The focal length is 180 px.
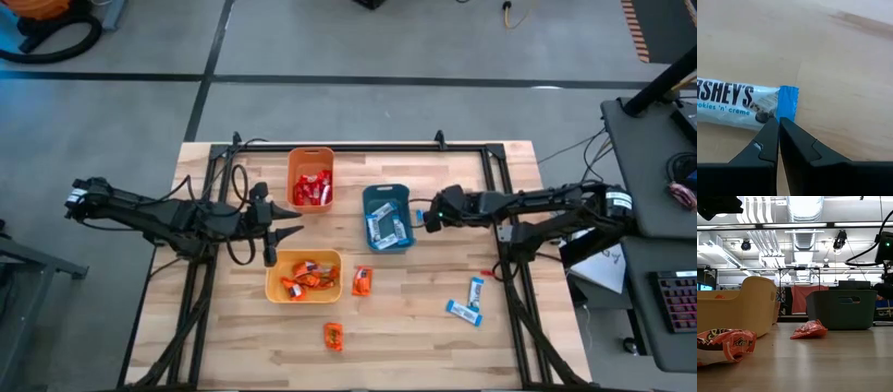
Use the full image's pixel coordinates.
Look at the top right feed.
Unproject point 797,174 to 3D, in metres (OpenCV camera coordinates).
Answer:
(0.001, 0.031, 0.073)

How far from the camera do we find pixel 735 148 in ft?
0.374

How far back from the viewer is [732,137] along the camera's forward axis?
114 mm

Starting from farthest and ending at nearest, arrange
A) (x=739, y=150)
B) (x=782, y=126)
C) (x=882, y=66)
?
(x=882, y=66), (x=739, y=150), (x=782, y=126)

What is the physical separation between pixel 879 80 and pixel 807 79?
0.163 feet

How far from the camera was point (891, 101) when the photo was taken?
0.133m

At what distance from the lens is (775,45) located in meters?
0.125

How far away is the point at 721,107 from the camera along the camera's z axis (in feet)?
0.345

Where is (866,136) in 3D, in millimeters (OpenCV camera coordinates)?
(47, 26, 128)

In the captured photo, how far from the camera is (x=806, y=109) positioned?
0.124 meters

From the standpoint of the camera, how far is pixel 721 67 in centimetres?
11.7

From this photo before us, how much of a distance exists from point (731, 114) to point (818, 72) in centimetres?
6.5

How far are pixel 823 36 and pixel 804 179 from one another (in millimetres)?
99

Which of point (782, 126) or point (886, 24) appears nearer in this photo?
point (782, 126)

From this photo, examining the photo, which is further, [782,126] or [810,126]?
[810,126]

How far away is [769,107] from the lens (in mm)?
113

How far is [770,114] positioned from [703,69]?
0.057 m
